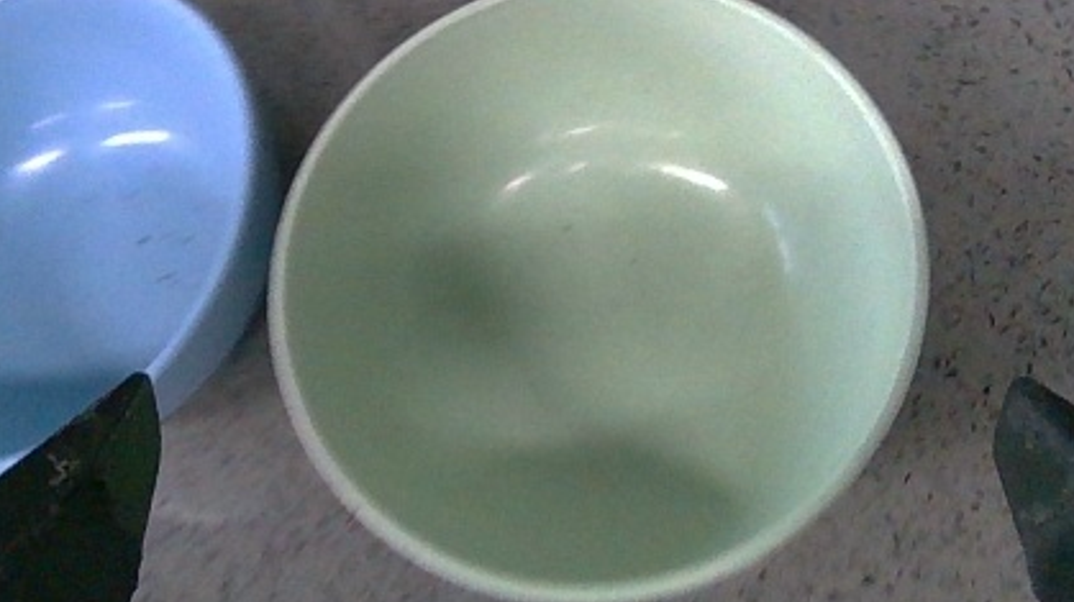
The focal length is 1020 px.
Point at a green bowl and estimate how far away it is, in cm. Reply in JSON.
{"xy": [598, 270], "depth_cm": 26.0}
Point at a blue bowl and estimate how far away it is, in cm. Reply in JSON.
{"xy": [34, 224], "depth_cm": 30.3}
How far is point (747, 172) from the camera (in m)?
0.24
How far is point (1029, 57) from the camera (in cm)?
25.4
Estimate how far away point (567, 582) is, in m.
0.19
